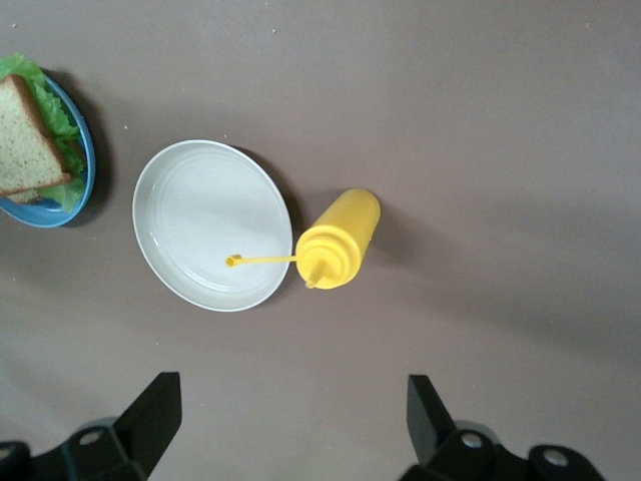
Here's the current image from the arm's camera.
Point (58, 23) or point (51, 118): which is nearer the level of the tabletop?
point (58, 23)

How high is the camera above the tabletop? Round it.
15 inches

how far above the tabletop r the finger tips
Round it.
10 inches

